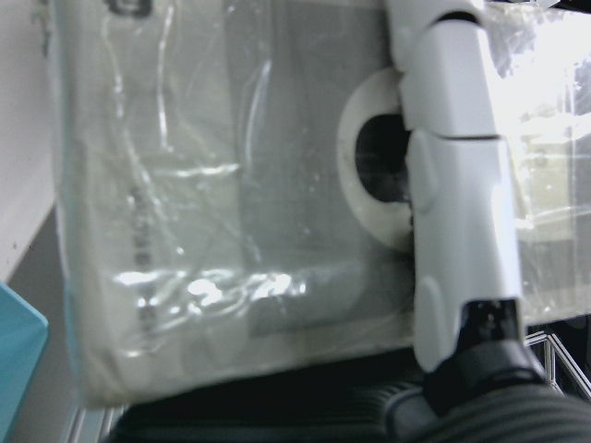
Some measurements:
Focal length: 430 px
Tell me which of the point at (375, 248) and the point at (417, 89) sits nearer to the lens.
The point at (417, 89).
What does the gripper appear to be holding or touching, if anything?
Its white finger appears to be against a package wrapped in clear, shiny plastic.
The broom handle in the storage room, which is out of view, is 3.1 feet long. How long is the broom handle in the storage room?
3.1 feet
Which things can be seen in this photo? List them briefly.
White segmented gripper finger, clear plastic-wrapped package, blue-green object, metal wire rack
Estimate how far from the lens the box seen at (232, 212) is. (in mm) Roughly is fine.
126 millimeters from the camera.
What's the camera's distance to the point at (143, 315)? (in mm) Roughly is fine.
I'd estimate 113 millimeters.
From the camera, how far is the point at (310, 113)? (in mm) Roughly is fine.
The depth is 137 millimeters.
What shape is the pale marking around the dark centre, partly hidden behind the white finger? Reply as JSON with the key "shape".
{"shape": "ring"}
